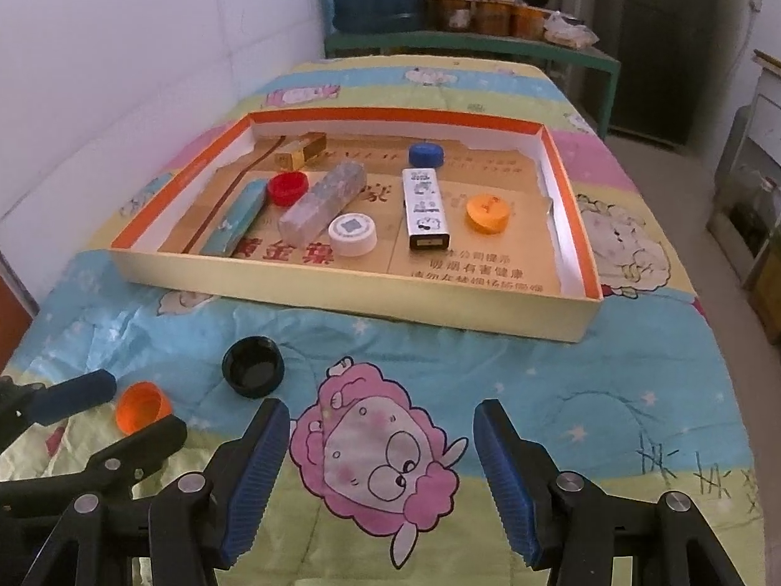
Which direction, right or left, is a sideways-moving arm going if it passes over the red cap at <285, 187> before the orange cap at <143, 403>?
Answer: Left
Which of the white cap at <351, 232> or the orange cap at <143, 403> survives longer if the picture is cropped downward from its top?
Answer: The orange cap
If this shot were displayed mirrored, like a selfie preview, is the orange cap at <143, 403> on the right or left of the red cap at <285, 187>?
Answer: Right
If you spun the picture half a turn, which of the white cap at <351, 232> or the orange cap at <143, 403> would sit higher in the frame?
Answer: The orange cap
